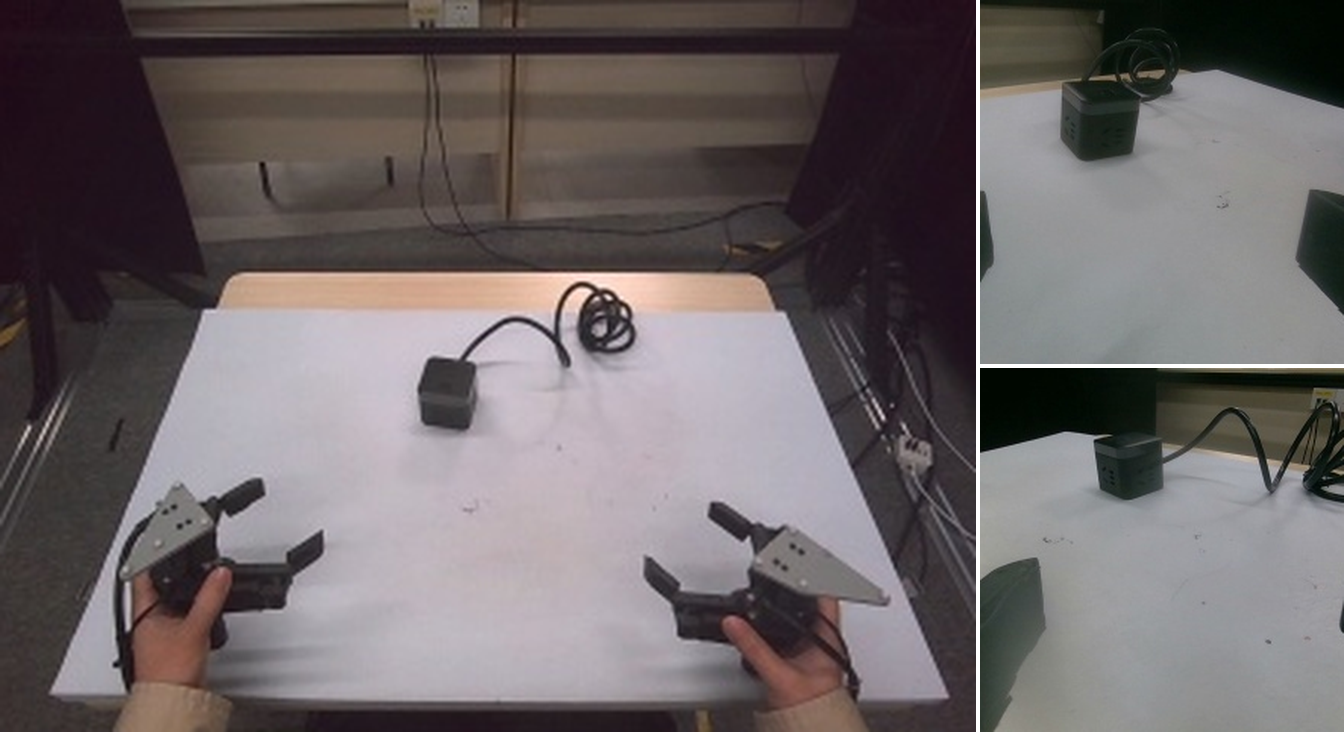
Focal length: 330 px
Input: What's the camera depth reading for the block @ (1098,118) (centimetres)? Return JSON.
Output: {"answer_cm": 28.0}
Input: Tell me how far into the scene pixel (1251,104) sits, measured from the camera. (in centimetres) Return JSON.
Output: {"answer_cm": 54.2}
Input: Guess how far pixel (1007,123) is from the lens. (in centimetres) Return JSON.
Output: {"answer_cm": 33.3}
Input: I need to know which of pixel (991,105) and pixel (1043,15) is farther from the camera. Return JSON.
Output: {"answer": "pixel (1043,15)"}
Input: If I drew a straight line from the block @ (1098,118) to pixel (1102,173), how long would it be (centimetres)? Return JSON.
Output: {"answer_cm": 4.7}
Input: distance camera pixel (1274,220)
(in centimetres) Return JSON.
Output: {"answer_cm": 27.5}
